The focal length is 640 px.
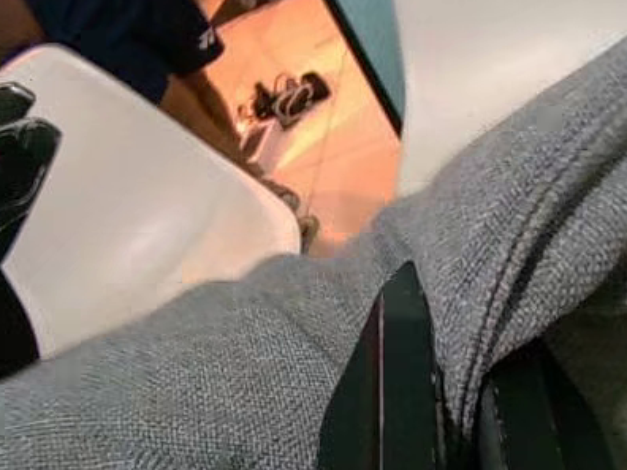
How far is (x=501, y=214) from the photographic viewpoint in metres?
0.076

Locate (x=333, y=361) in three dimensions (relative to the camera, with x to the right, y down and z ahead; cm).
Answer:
(0.3, 2.0, 10.5)

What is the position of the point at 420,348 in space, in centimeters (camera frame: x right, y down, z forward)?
(1.3, 1.4, 7.8)

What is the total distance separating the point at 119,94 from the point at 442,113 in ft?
1.640

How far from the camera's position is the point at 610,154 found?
0.242 ft

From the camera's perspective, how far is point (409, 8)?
815mm

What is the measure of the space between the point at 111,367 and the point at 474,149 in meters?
0.068

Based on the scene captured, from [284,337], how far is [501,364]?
44 millimetres

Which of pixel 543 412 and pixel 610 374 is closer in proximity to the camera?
pixel 543 412

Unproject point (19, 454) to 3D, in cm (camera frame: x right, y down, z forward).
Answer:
(-4.1, 3.1, 9.7)

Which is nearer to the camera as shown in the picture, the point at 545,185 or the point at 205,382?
the point at 545,185

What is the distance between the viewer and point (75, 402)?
0.103m

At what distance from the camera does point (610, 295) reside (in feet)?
0.267

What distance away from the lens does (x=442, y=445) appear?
0.072 m

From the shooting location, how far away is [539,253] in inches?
2.94

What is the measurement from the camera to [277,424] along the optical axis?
0.316 feet

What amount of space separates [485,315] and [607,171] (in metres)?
0.023

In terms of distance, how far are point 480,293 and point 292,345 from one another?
0.042 metres

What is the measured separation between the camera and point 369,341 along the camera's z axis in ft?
0.270

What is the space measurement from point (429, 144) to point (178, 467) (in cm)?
76.8
